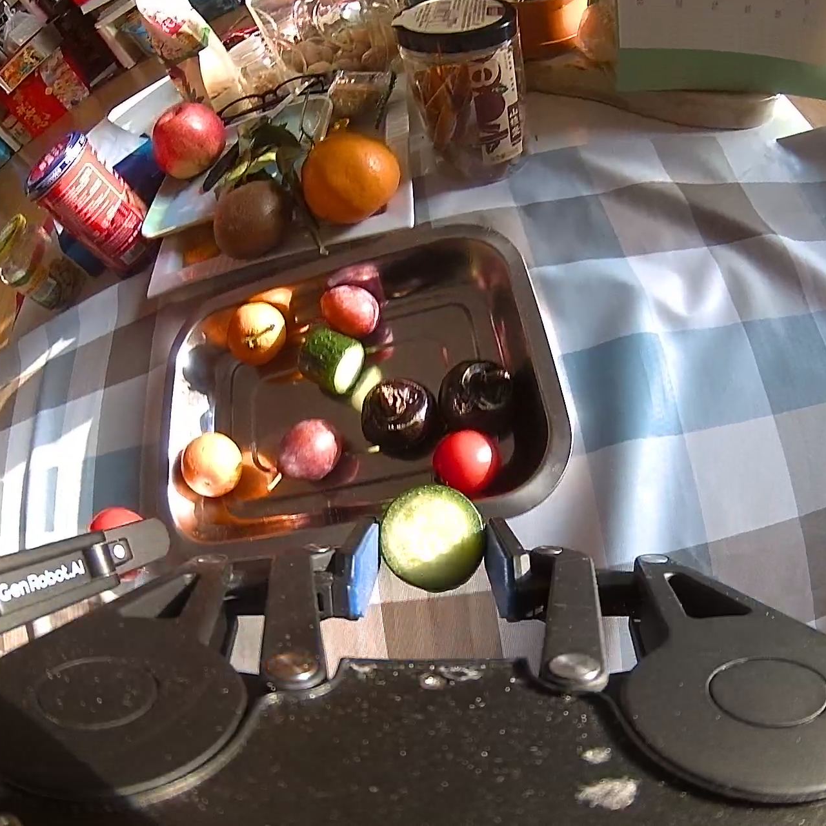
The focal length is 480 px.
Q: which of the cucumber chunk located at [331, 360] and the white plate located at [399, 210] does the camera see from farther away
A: the white plate
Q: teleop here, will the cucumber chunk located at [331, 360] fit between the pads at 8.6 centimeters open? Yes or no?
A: yes
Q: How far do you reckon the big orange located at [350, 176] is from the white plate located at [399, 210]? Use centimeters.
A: Close to 5.1 centimeters.
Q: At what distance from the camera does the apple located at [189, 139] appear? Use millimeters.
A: Somewhere near 351 millimeters.
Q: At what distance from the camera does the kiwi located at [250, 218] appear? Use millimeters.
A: 301 millimeters from the camera.
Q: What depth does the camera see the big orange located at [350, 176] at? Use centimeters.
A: That's 28.3 centimeters.
